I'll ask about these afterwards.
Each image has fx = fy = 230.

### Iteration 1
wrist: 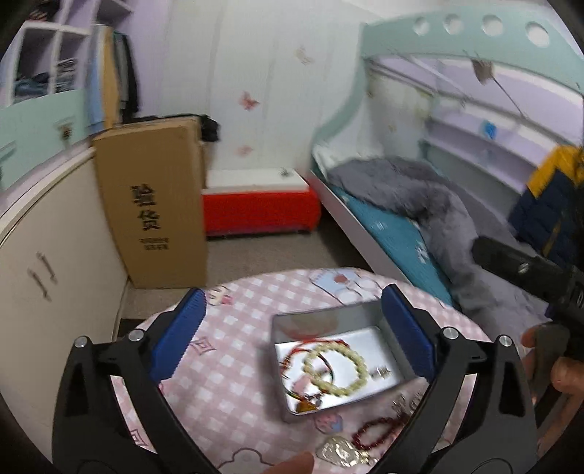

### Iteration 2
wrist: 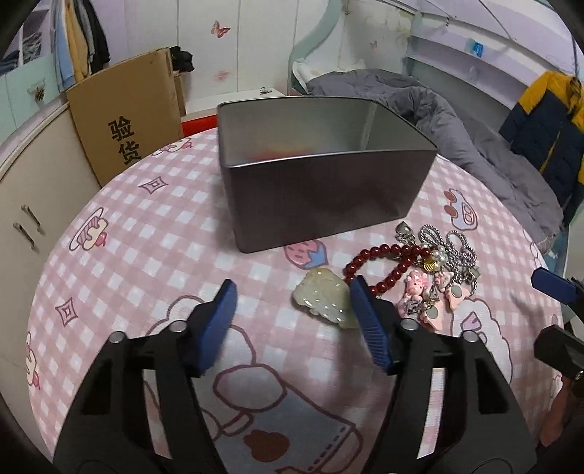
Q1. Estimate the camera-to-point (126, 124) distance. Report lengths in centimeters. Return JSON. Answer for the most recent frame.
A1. {"value_cm": 64.5}

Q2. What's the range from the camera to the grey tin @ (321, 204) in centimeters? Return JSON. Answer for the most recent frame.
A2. {"value_cm": 13.0}

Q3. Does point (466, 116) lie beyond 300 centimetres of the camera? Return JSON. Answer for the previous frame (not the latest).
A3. {"value": false}

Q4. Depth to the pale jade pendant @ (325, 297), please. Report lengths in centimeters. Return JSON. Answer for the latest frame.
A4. {"value_cm": 12.3}

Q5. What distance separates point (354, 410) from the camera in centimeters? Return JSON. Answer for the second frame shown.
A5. {"value_cm": 8.3}

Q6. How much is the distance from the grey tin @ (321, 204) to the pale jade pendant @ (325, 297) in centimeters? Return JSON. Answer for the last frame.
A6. {"value_cm": 5.4}

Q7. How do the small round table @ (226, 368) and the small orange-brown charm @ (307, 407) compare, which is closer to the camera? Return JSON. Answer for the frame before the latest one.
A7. {"value": "small orange-brown charm"}

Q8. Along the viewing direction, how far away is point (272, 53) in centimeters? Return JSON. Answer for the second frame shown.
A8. {"value_cm": 123.1}

